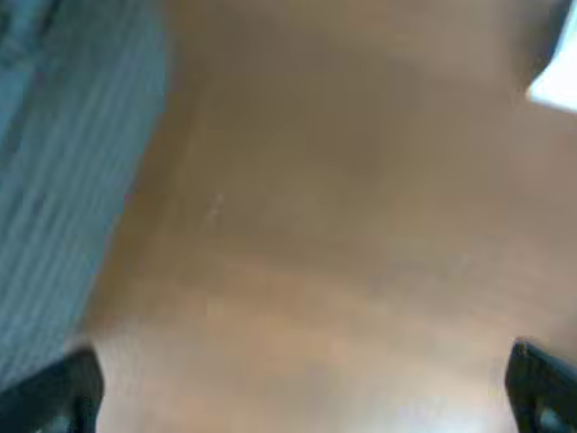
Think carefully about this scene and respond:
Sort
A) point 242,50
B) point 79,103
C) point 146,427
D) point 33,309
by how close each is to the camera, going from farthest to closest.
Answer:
1. point 242,50
2. point 146,427
3. point 33,309
4. point 79,103

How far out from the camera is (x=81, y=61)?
0.244 metres

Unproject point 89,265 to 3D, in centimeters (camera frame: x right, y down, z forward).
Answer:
(-18.7, 4.6, 39.4)

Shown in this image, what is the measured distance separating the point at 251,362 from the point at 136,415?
0.127 metres

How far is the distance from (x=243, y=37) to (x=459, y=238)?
325mm

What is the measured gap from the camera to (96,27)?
247mm

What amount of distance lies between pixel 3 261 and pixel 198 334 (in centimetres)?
22.3

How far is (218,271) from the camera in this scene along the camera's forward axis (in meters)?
0.433

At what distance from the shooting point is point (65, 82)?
0.235 meters

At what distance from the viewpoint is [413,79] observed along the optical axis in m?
0.457

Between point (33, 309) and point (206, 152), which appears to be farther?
point (206, 152)

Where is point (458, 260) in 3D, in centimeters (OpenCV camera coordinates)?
(18.6, 4.8, 43.9)

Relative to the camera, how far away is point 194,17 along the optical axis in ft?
1.501

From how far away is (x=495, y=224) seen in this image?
443mm

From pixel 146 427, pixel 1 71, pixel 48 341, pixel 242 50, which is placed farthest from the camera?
pixel 242 50

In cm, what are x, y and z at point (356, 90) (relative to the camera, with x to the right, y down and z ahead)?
(7.6, -14.0, 45.4)

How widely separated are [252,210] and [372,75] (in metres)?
0.202

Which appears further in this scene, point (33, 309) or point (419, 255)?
point (419, 255)

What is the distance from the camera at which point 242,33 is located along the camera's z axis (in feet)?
1.500

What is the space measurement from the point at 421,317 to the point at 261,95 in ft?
0.970

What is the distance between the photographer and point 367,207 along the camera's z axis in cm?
44.2

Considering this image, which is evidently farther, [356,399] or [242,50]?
[242,50]

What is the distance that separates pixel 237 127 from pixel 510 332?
1.216ft
